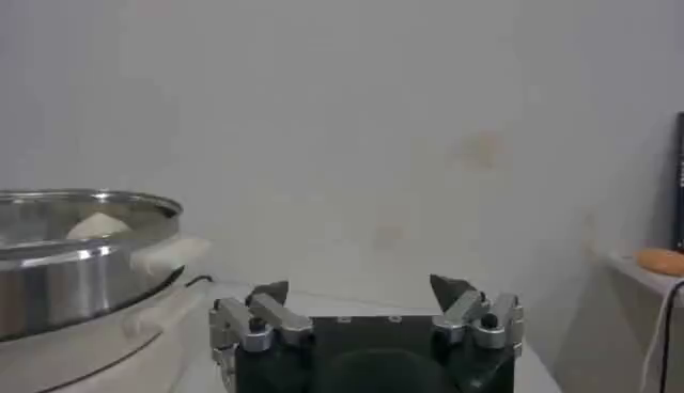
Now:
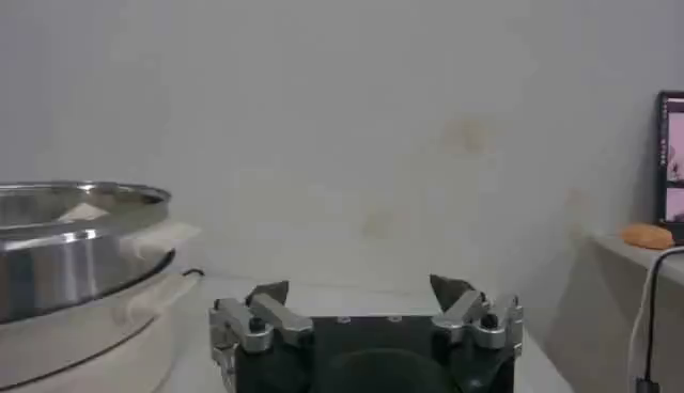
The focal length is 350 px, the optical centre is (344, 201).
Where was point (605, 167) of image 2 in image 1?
[621, 188]
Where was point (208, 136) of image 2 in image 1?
[222, 144]
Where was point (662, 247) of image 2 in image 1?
[679, 273]
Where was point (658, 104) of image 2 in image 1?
[678, 126]
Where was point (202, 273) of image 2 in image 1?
[211, 280]
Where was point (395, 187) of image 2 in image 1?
[406, 201]
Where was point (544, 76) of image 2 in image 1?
[560, 94]
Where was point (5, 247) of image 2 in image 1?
[23, 264]
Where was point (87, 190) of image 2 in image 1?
[101, 199]
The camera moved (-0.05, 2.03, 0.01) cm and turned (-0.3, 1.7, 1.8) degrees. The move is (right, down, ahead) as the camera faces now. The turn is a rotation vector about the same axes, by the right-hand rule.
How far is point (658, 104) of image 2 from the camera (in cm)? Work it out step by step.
In image 1: (678, 126)
Lens distortion: small
Corrected for the turn = (678, 126) rotated by (0.3, -1.7, -1.8) degrees = (657, 116)
Shift in y = 116 - 104 = 12 px
Pixels from centre = 116 - 201 = -85 px
Depth = (focal length * move down - pixels from centre * move ahead) / shift = (350 * 2.03 - (-85) * 0.01) / 12 = (710.5 - (-0.85)) / 12 = 711.35 / 12 = 59.3 cm
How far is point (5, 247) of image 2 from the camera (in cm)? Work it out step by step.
In image 1: (23, 264)
Lens distortion: small
Corrected for the turn = (23, 264) rotated by (0.3, -1.7, -1.8) degrees = (6, 274)
Shift in y = 274 - 247 = 27 px
Pixels from centre = 274 - 201 = 73 px
Depth = (focal length * move down - pixels from centre * move ahead) / shift = (350 * 2.03 - 73 * 0.01) / 27 = (710.5 - 0.73) / 27 = 709.77 / 27 = 26.3 cm
